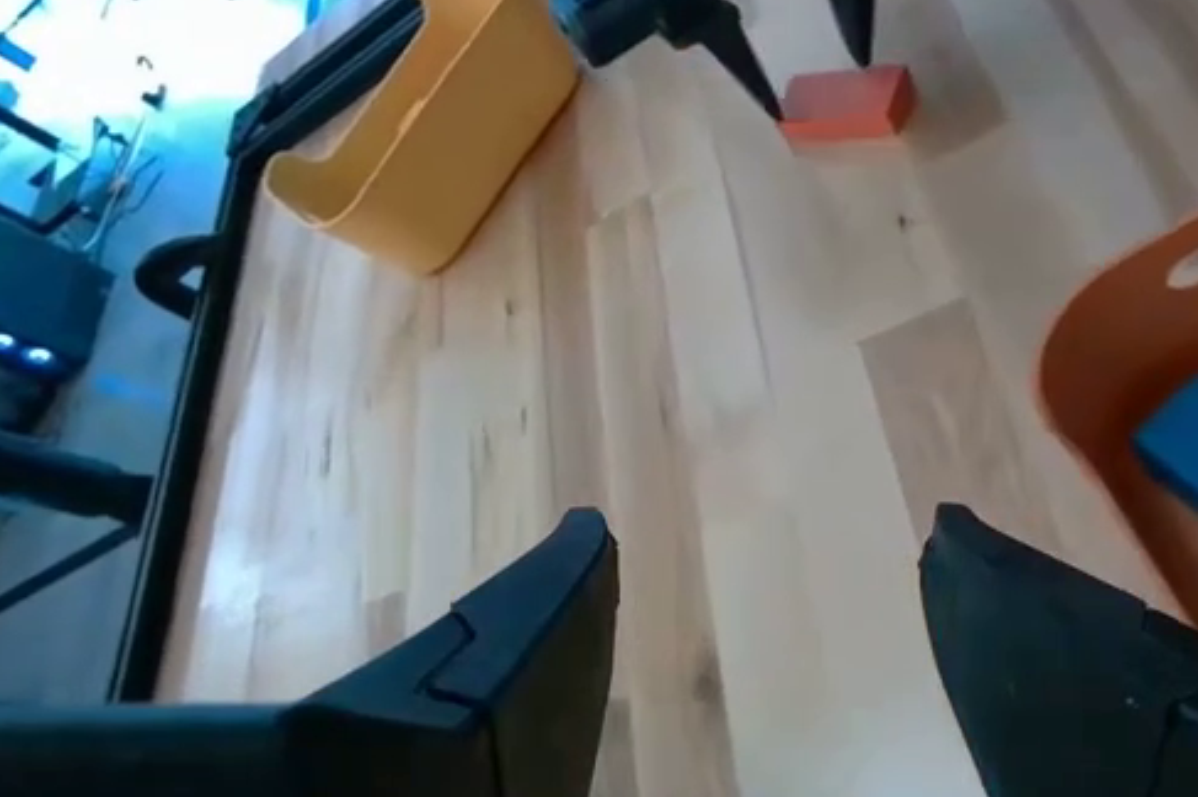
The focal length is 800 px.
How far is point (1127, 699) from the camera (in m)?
0.062
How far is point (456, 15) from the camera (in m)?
0.555
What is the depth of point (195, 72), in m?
3.600
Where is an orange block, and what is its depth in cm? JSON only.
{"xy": [852, 104], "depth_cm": 37.0}
